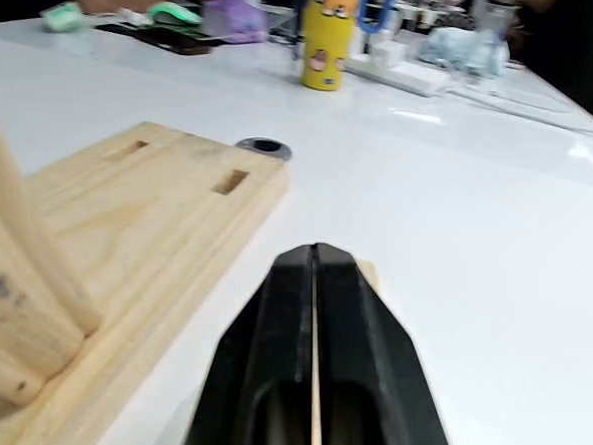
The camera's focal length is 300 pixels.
- Please tell me the depth of the surface at <255, 241> as seen from the camera.
- The surface at <255, 241> lies at roughly 22.1cm from the camera.
- Camera distance of the surface at <183, 257>?
- From the viewpoint of this photo, the surface at <183, 257> is 16.5cm away.
- The surface at <363, 18> or the surface at <197, 55>, which one's closer?
- Between the surface at <363, 18> and the surface at <197, 55>, the nearer to the camera turns out to be the surface at <363, 18>.
- Depth estimate for the surface at <152, 312>, please.
- The picture puts the surface at <152, 312> at a depth of 13.6cm.
- the surface at <128, 383> or the surface at <66, 208> nearer to camera
- From the camera's viewpoint, the closer of the surface at <128, 383> and the surface at <66, 208> is the surface at <128, 383>.
- Taking depth into account, what's the distance between the surface at <128, 383> and the surface at <255, 241>?
- The distance separating the surface at <128, 383> and the surface at <255, 241> is roughly 11.8cm.
